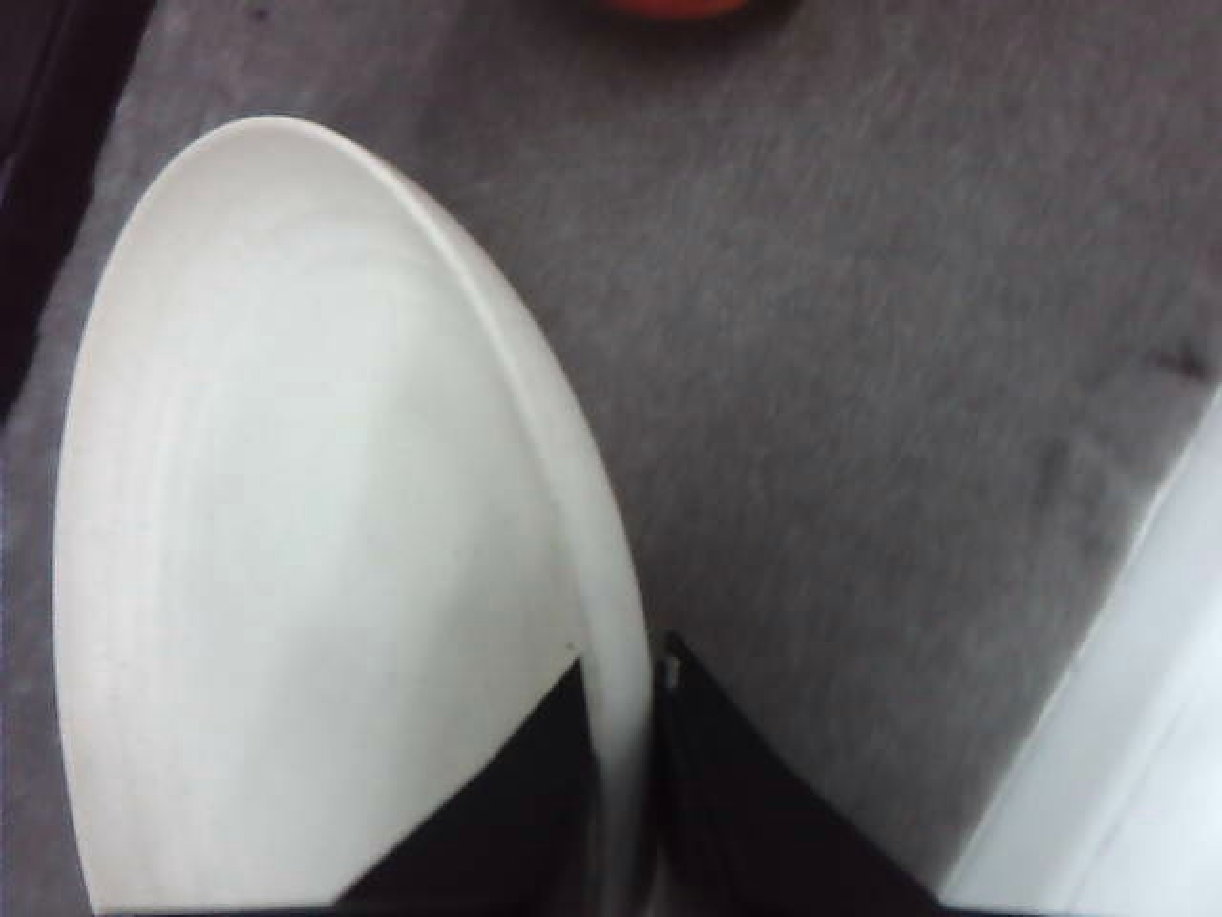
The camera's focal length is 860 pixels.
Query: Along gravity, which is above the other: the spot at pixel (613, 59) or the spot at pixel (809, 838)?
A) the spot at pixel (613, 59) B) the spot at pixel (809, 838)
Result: B) the spot at pixel (809, 838)
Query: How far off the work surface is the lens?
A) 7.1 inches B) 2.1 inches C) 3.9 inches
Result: A) 7.1 inches
